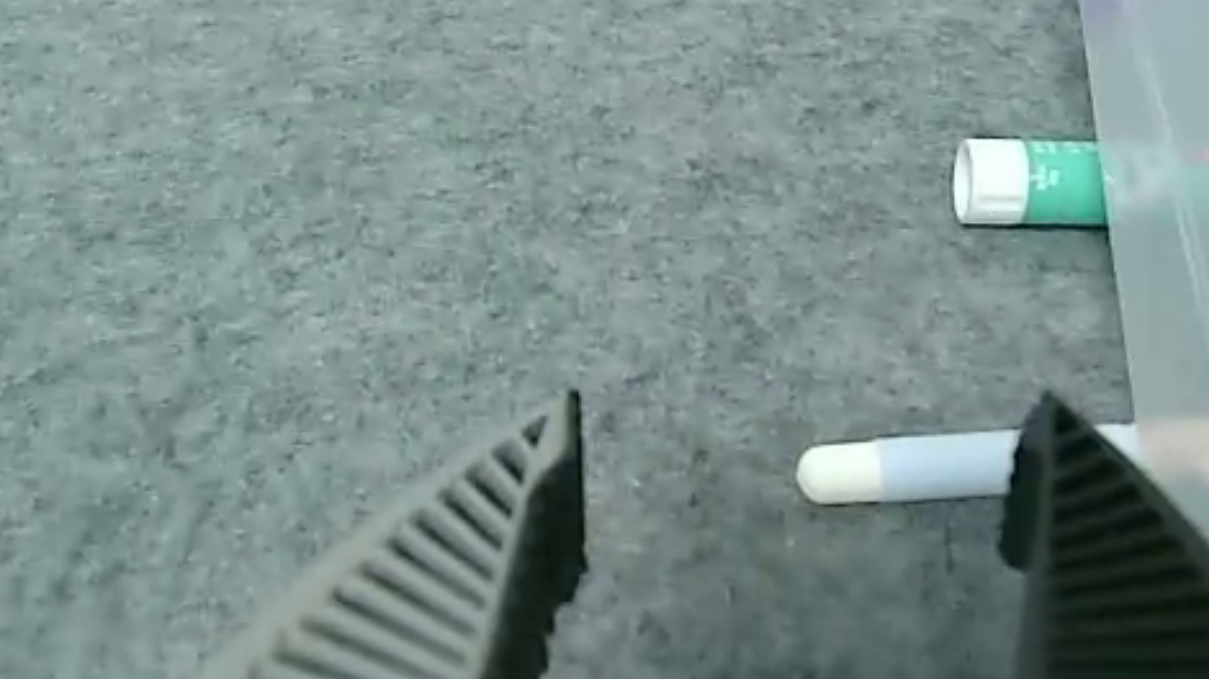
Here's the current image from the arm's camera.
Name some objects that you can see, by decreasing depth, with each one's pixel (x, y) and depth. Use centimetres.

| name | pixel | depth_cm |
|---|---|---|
| green glue stick | [994, 181] | 26.4 |
| white marker pen | [958, 464] | 22.2 |

